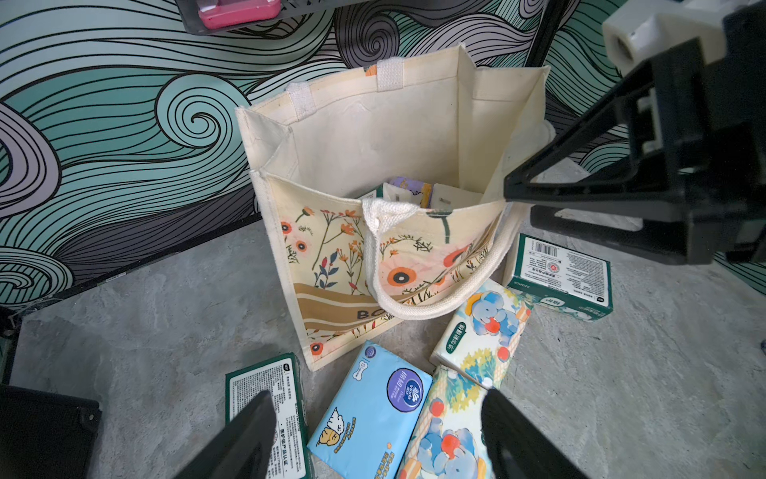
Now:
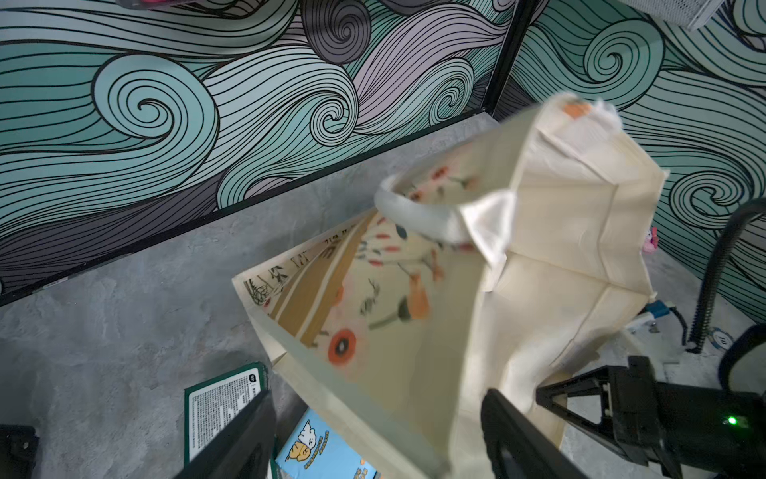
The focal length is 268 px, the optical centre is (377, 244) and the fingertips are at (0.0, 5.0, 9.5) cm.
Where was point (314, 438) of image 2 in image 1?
[342, 424]
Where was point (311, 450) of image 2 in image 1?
[340, 436]
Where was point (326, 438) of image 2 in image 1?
[354, 424]
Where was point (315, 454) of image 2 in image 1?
[344, 438]
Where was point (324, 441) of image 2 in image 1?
[352, 427]
